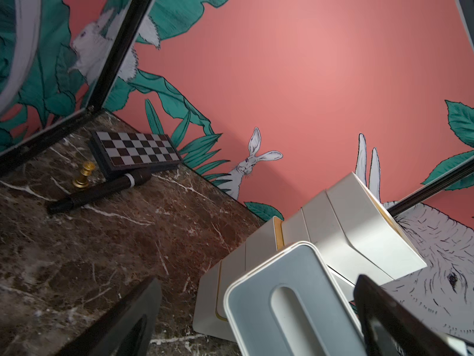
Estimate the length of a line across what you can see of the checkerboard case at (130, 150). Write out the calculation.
True size ~ 23.6 cm
Opposite edges: (94, 156), (171, 144)
Size in the image = sqrt((171 - 94)**2 + (156 - 144)**2) = 78 px
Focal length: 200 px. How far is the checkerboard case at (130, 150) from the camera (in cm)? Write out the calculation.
Depth = focal length * true size / size in the image = 200 * 23.6 / 78 = 60.5 cm
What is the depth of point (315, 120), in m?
0.75
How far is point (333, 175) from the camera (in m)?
0.88
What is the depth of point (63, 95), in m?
0.51
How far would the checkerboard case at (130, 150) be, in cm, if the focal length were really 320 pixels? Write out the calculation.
Depth = focal length * true size / size in the image = 320 * 23.6 / 78 = 96.8 cm
